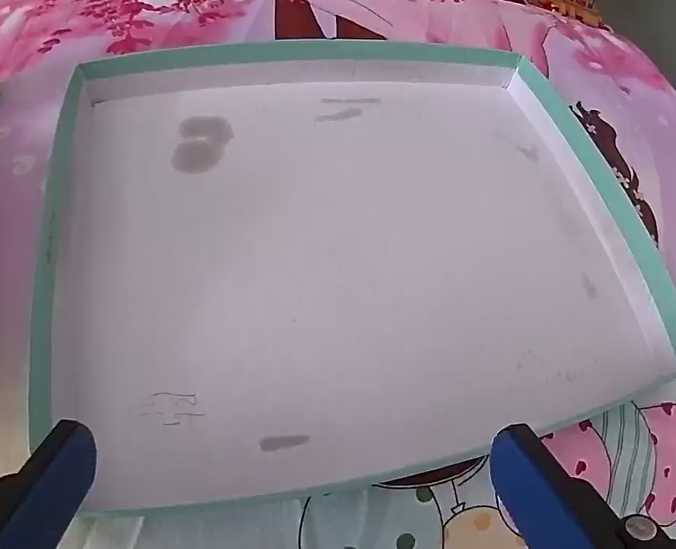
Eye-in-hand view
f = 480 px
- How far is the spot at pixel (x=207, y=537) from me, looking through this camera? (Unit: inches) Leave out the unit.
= 5.8
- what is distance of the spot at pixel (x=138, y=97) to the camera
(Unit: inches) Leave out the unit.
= 9.9
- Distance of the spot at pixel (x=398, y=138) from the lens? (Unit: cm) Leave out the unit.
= 26.4
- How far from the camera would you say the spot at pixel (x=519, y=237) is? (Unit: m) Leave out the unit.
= 0.242
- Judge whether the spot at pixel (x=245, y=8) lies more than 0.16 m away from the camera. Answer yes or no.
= Yes.
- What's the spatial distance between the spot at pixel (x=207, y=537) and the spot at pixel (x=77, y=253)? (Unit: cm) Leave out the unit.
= 13.6
